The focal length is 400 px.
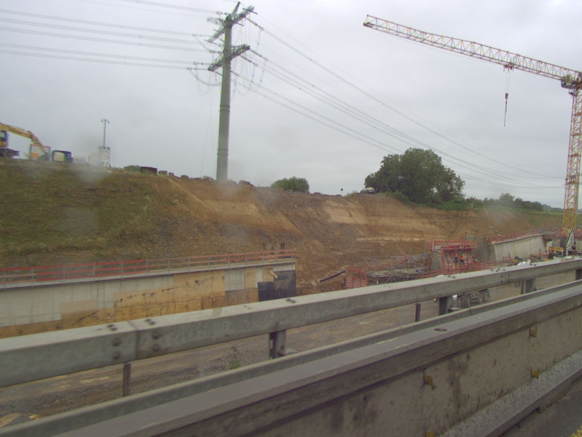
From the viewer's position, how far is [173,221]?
45.3 meters

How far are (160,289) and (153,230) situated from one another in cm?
813

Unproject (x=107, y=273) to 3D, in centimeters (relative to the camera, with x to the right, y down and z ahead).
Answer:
(-1502, 436, 3438)

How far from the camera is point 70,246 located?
122 ft

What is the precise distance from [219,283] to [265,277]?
17.0ft

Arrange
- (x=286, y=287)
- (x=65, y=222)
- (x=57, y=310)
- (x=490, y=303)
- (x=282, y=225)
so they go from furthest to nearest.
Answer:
(x=282, y=225) > (x=286, y=287) > (x=65, y=222) > (x=57, y=310) > (x=490, y=303)

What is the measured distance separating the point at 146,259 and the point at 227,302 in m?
8.87

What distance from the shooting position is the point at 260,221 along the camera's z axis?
65.3 meters

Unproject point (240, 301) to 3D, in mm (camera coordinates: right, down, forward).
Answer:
(-5061, 8101, 41158)

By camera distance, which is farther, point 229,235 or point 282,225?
point 282,225

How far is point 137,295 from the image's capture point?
35.9 metres

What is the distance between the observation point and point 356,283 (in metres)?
51.7

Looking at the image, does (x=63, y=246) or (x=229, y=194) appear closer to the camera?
(x=63, y=246)

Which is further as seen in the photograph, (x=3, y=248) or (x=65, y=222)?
(x=65, y=222)

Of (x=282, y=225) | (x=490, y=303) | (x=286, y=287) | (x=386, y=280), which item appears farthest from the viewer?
(x=282, y=225)

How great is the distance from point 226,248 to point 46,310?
17.3 meters

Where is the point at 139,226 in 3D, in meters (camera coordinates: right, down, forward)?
(-15.39, 0.78, 42.39)

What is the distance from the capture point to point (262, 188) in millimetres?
77231

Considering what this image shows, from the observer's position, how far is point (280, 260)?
144ft

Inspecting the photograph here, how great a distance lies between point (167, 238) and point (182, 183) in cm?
2011

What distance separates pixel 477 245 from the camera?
6892 centimetres

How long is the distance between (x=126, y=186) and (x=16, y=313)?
65.1ft

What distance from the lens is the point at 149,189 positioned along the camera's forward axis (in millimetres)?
49488
